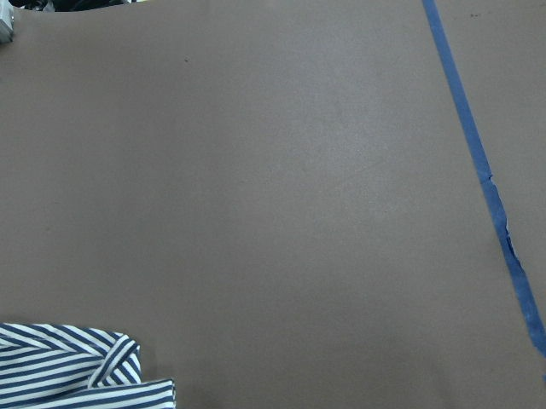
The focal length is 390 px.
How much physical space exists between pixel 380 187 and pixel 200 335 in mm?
163

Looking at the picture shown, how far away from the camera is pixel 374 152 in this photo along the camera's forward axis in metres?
0.299

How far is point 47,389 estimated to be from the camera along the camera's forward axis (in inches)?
10.02

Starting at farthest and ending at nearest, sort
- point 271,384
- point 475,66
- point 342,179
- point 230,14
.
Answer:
point 230,14 > point 475,66 > point 342,179 > point 271,384

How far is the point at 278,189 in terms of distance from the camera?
0.967 feet

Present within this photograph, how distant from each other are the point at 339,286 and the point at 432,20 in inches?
9.56

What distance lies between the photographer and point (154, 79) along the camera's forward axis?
339 mm

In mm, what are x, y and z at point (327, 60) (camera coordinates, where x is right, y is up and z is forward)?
(45, 121, 332)

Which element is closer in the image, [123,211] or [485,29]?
[123,211]

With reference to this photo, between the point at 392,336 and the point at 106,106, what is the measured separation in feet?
0.937

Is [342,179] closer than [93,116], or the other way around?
[342,179]

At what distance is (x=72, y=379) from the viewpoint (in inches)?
10.04

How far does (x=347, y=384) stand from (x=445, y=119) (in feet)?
0.675

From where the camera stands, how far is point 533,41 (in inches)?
12.66

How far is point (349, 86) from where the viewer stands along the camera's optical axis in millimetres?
321

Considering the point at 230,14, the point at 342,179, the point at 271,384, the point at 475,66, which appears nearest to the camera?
the point at 271,384

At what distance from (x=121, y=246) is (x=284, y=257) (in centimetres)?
12.0

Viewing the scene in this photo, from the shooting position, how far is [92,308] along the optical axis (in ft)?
0.904

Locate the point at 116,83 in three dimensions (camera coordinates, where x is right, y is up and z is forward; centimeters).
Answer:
(-13.6, 10.3, 34.0)

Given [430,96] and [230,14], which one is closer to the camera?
[430,96]

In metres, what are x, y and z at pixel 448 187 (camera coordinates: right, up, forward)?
(0.126, 0.011, 0.284)

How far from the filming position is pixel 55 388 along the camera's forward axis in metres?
0.254

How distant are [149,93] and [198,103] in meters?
0.045
